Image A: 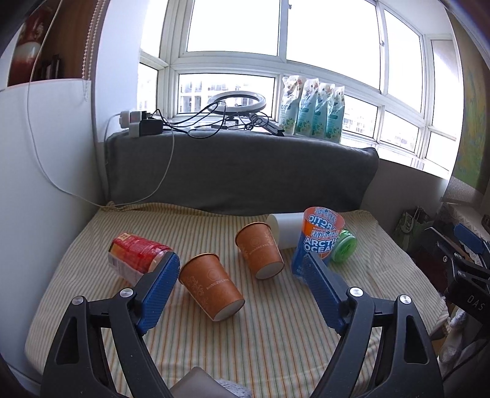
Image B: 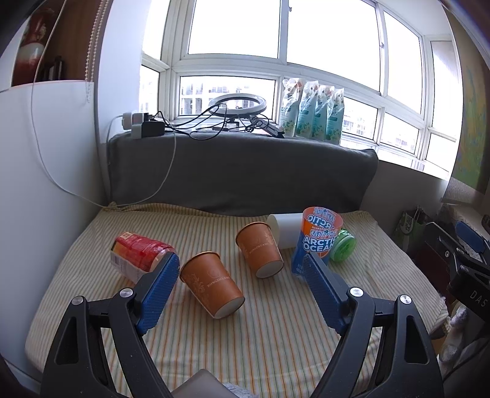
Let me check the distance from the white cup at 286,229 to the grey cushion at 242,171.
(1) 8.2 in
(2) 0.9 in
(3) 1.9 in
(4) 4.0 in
(1) 8.2 in
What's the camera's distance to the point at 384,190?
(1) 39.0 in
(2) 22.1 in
(2) 22.1 in
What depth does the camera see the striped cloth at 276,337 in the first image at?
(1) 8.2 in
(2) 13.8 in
(1) 8.2 in
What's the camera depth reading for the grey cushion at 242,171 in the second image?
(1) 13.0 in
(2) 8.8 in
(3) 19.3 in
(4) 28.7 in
(3) 19.3 in
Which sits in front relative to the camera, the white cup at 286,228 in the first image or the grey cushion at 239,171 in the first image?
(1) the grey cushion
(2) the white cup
(2) the white cup
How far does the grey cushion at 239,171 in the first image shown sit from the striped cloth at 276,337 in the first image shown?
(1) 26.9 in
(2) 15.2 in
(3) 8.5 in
(2) 15.2 in
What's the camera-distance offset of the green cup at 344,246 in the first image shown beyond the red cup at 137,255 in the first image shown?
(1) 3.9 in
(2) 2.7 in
(1) 3.9 in
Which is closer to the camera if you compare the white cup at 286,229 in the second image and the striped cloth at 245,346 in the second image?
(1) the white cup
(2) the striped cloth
(2) the striped cloth
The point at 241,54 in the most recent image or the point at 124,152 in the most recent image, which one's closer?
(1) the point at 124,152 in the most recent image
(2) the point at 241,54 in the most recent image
(1) the point at 124,152 in the most recent image
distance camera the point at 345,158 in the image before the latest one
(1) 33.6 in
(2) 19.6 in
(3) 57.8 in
(2) 19.6 in
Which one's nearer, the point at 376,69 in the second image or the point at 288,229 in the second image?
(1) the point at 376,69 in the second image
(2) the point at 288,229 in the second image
(2) the point at 288,229 in the second image
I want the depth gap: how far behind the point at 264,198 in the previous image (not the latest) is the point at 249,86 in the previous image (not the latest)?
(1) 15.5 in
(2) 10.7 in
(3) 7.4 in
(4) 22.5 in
(4) 22.5 in
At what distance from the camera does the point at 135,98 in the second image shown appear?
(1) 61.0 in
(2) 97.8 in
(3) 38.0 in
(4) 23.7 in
(4) 23.7 in
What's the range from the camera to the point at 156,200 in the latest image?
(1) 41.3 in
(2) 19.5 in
(2) 19.5 in
